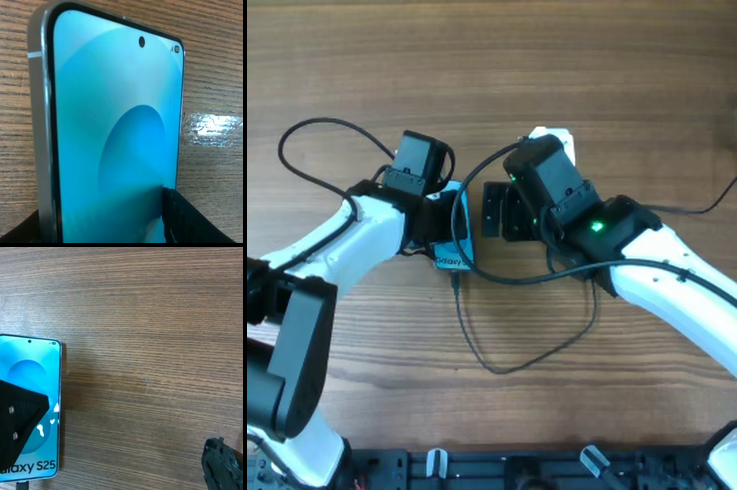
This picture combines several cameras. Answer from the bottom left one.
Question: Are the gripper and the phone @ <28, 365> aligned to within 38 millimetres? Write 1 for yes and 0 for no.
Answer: 0

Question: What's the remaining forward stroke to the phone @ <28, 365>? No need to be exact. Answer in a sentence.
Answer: The fingertips would draw level with the phone @ <28, 365> after a forward move of 13 centimetres.

